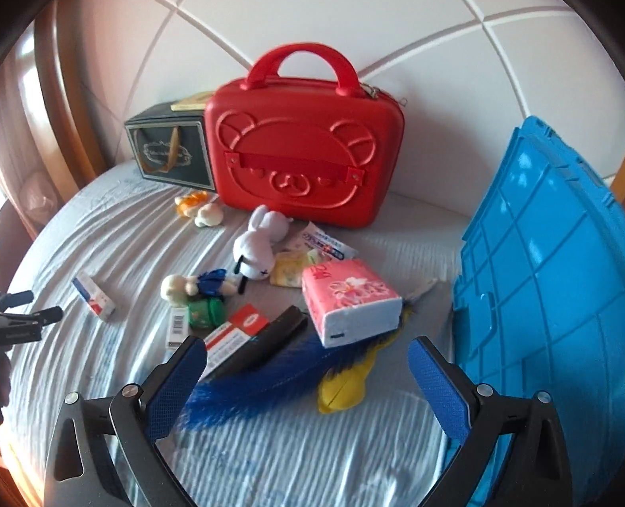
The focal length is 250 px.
Input: Distance of the black case located at (269, 343) from the lens? Tell me briefly.
Output: Approximately 10.9 inches.
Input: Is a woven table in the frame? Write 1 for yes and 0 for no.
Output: 0
Input: So how far away from us is the point at (187, 283) in this picture? Tell me briefly.
Output: 11.7 inches, roughly.
Input: Locate a dark gift bag with one point.
Output: (166, 154)
Input: Tell me the distance between the red hard case located at (305, 150) and the point at (389, 223). Tell me briefly.
Output: Roughly 8.9 inches.
Input: Do you see a green jar anywhere? Write 1 for yes and 0 for no.
Output: 1
